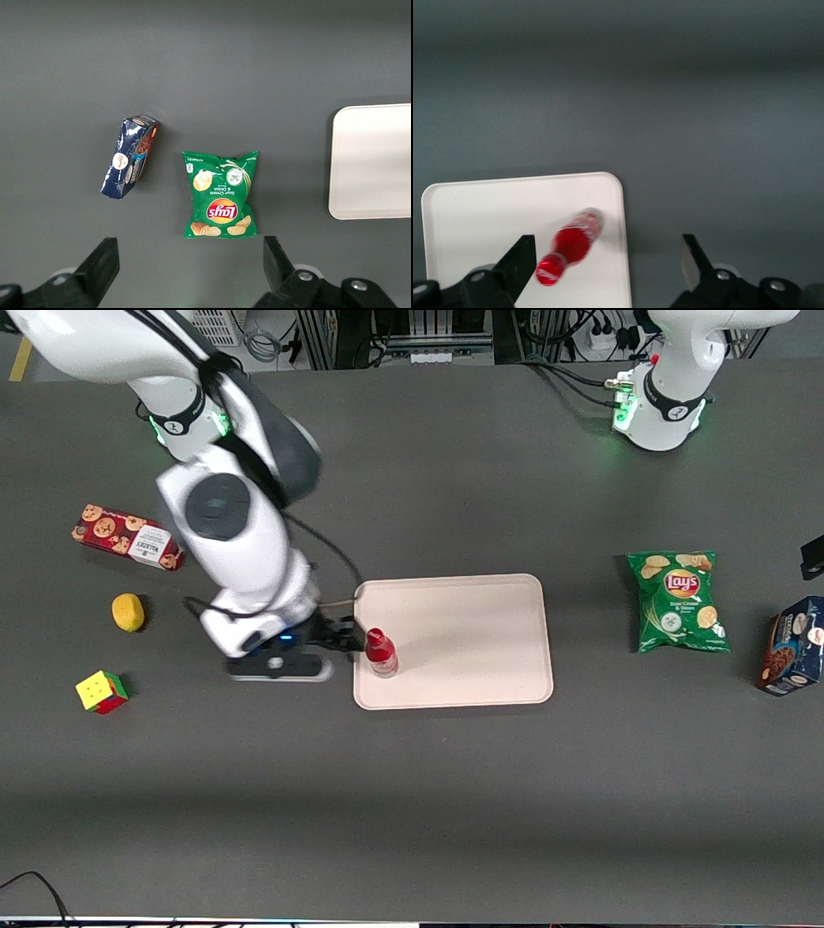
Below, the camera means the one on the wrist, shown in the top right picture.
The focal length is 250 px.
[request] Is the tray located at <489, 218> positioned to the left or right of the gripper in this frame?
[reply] left
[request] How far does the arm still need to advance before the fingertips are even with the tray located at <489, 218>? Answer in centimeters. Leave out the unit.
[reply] 26.9
